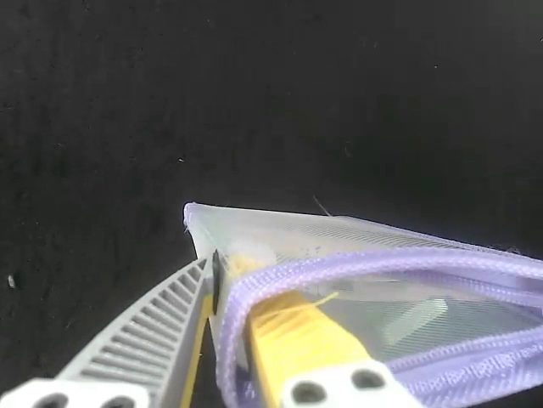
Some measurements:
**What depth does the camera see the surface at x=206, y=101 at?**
302 millimetres

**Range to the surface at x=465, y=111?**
327 millimetres

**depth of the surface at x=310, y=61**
319 millimetres

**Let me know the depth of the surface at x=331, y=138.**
308 millimetres

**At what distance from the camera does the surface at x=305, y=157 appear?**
303 millimetres

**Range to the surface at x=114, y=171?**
284 millimetres

